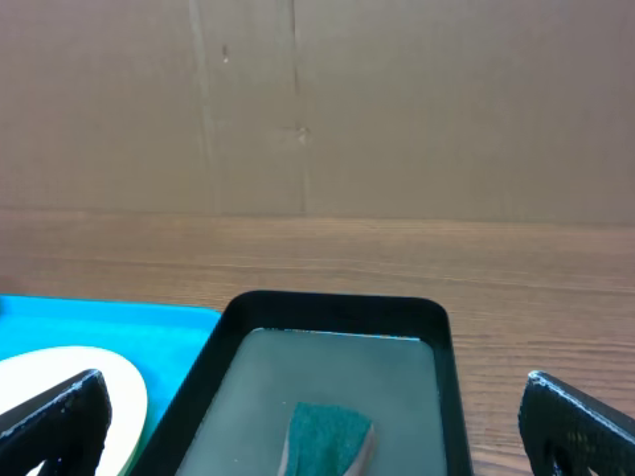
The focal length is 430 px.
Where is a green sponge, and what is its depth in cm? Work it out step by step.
Position in the image: (330, 444)
Edge pixels: (286, 439), (373, 439)
Size in the image = 373 - 286 = 87 px
Physical size ≈ 5.4 cm
Distance from the camera = focal length * physical size / size in the image = 430 * 5.4 / 87 = 26.7 cm
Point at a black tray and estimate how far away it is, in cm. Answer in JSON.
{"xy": [261, 310], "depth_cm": 39.2}
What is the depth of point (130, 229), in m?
0.646
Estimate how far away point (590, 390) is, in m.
0.319
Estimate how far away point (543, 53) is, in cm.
50.6
